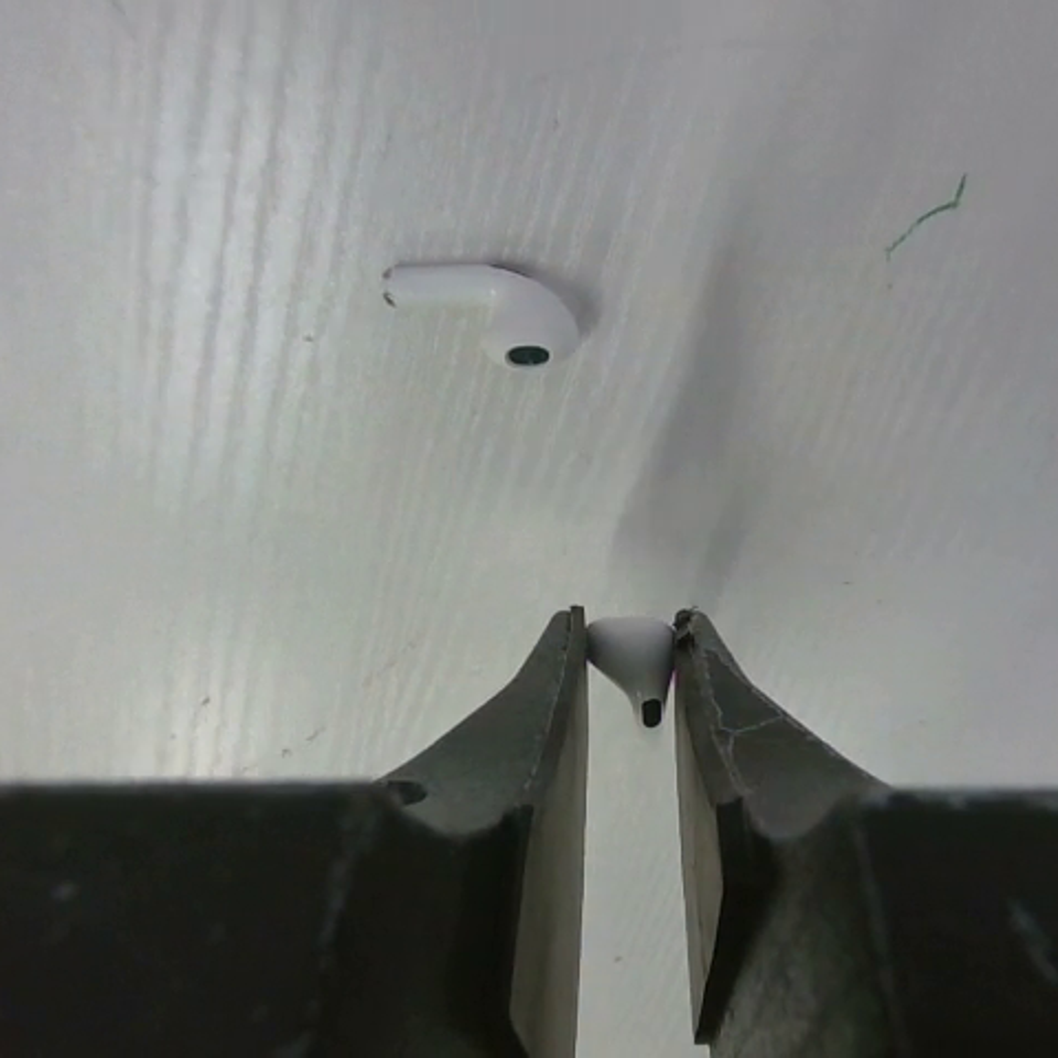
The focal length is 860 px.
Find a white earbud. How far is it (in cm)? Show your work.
Location: (530, 331)
Edges: (412, 264), (572, 353)
Size in pixels = √((572 − 412)² + (353 − 264)²) = 183 px
Real size ≈ 3.1 cm
Depth = focal length × real size ÷ size in pixels = 860 × 3.1 ÷ 183 = 14.6 cm
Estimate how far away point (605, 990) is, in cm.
24.3
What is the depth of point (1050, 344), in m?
0.156
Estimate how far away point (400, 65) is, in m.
0.128
